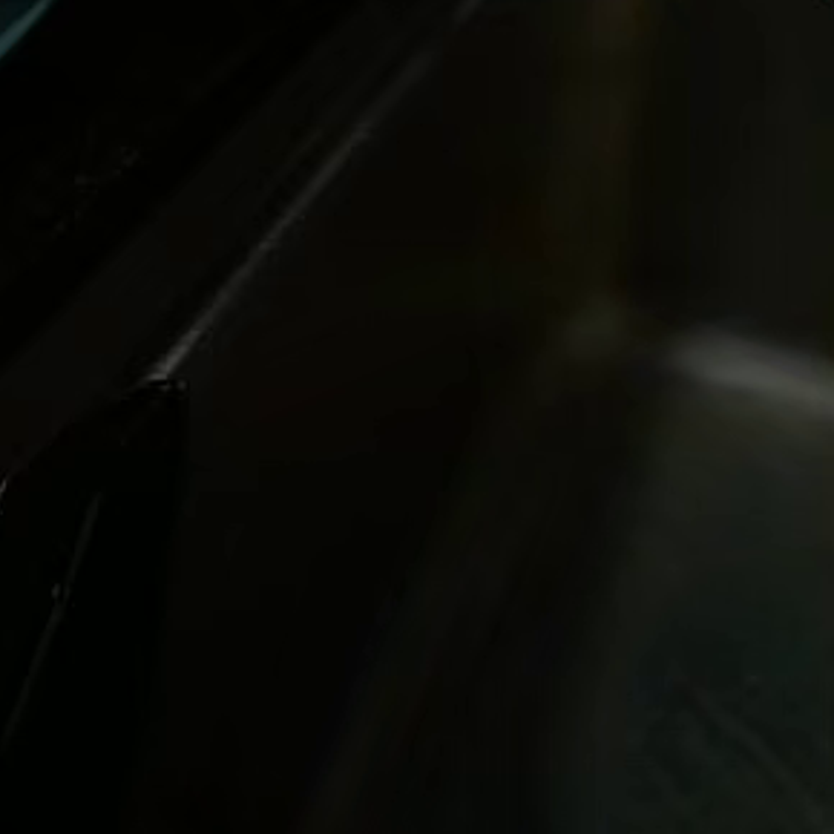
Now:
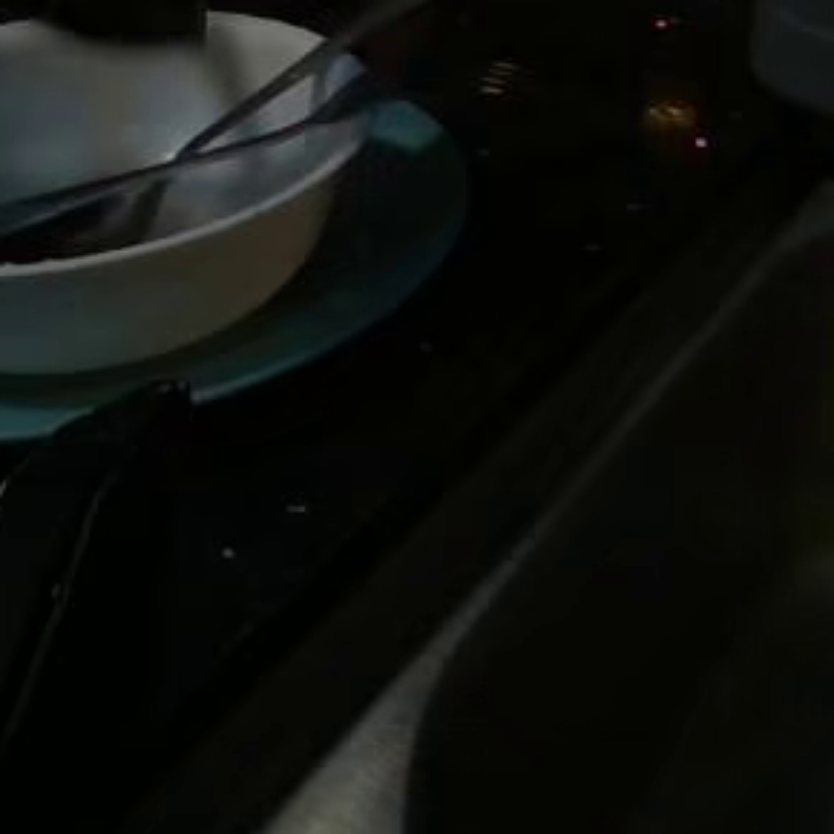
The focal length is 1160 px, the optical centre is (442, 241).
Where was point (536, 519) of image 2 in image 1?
[187, 320]
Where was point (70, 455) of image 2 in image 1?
on the gripper
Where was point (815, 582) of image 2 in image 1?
[570, 347]
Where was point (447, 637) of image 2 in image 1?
hidden
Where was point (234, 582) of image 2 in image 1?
out of view
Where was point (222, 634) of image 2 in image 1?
out of view
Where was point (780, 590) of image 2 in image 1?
[535, 361]
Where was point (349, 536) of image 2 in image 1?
out of view
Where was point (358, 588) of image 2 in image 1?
out of view
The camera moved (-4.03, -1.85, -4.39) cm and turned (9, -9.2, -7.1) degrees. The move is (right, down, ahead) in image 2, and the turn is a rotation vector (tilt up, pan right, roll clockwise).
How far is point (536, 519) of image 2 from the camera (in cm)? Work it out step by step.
In image 1: (187, 320)
Lens distortion: small
Corrected for the turn = (187, 320) rotated by (-9, 9.2, 7.1) degrees = (355, 482)
Shift in x = 355 − 536 = -181 px
Pixels from centre = 355 − 442 = -87 px
Depth = (focal length × move right − pixels from centre × move ahead) / shift = (1160 × (-4.03) − (-87) × (-4.39)) / (-181) = (-4674.8 − 381.93) / (-181) = -5056.73 / (-181) = 27.9 cm
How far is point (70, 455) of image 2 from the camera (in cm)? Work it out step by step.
In image 1: it moves with the camera, so can't triangulate
Estimated depth ≈ 8.6 cm
